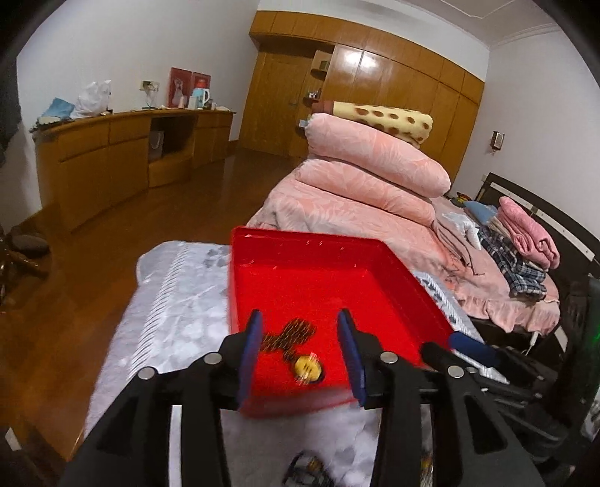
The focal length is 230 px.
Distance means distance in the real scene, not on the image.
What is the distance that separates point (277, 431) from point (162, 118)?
7.000 feet

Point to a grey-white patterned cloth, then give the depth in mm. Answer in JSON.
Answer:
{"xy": [176, 300], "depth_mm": 251}

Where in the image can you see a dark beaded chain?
[291,333]

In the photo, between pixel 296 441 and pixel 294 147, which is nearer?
pixel 296 441

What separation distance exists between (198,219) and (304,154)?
8.585ft

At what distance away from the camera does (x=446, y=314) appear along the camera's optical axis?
1.176 ft

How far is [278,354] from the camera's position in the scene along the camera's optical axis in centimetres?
23.2

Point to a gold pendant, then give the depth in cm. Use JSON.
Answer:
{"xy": [308, 369], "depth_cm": 21.6}

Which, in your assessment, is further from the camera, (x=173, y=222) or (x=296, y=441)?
(x=173, y=222)

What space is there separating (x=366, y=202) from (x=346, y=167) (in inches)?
6.50

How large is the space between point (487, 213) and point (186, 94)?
124.63 inches

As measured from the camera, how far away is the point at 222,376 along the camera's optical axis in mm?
72

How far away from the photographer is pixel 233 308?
19.1 cm

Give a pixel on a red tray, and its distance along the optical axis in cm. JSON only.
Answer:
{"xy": [319, 249], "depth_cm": 35.9}

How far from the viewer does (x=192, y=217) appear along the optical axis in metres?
1.357

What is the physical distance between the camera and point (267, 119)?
3.286 m

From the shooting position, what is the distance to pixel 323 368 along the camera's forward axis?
0.740 ft

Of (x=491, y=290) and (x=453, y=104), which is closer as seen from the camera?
(x=491, y=290)

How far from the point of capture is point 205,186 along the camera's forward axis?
1823 millimetres

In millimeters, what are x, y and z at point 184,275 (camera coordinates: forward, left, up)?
(288, 159, -28)

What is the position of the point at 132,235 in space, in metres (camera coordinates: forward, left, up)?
(1.043, 0.946, 0.110)
